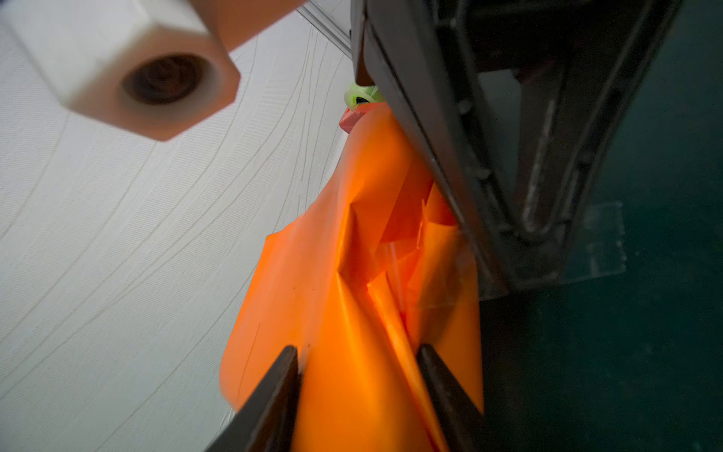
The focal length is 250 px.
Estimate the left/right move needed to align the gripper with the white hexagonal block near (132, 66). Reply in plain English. Lining my fingers up with the white hexagonal block near (132, 66) takes a sideways move of 4.1 centimeters left.
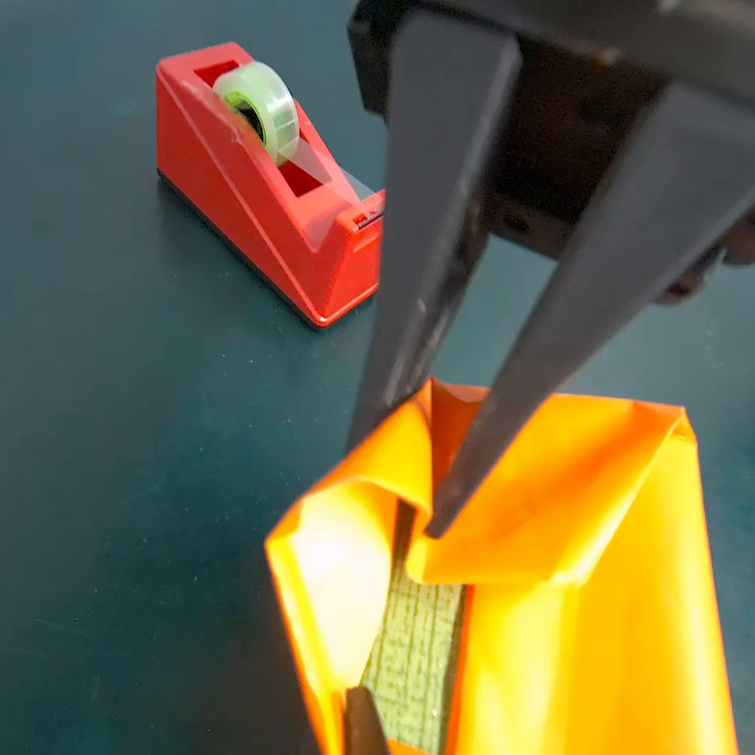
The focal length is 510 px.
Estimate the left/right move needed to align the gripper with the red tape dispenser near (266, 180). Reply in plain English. Lining my fingers up with the red tape dispenser near (266, 180) takes a sideways move of 3.9 centimeters left.
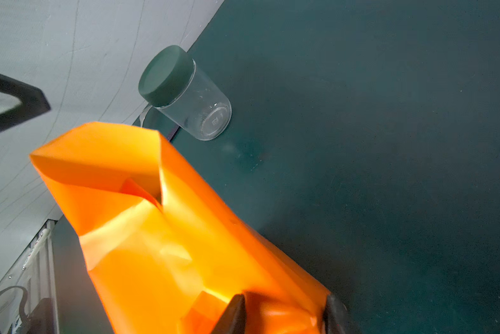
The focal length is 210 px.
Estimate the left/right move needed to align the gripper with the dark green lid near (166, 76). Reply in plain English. Lining my fingers up with the dark green lid near (166, 76) takes a sideways move of 14.7 centimeters left.
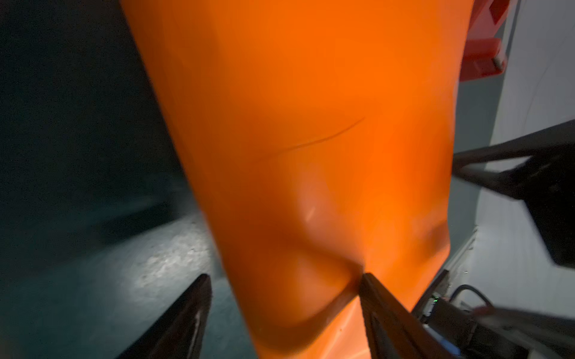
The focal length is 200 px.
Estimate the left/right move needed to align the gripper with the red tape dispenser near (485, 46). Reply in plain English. Lining my fingers up with the red tape dispenser near (485, 46) takes a sideways move of 17.4 centimeters right.
